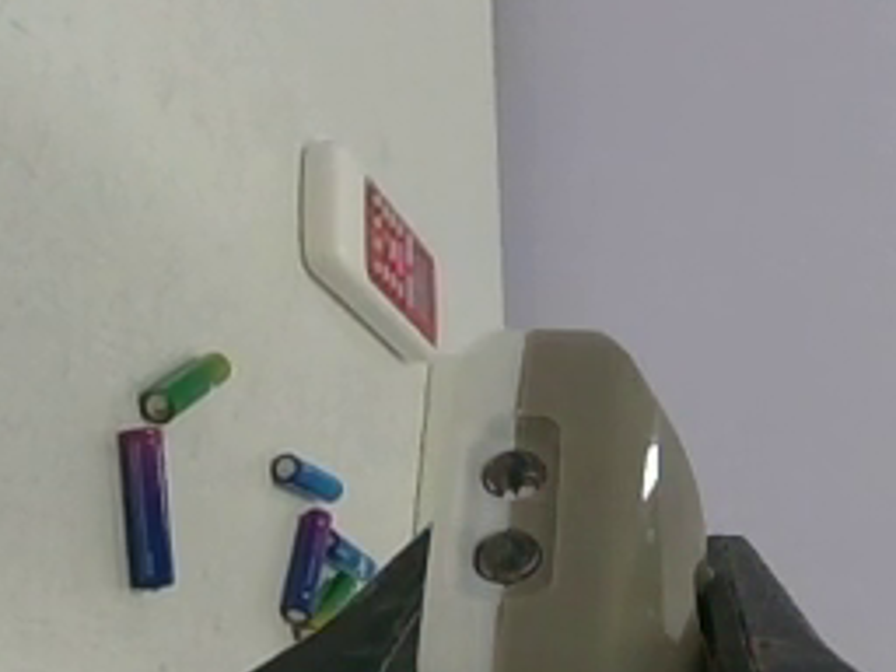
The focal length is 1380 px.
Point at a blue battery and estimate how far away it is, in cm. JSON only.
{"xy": [148, 547], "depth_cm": 36.3}
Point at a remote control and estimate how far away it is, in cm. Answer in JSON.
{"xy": [369, 257], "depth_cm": 54.3}
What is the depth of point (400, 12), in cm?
68.0
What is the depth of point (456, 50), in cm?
79.3
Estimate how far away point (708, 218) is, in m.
0.878
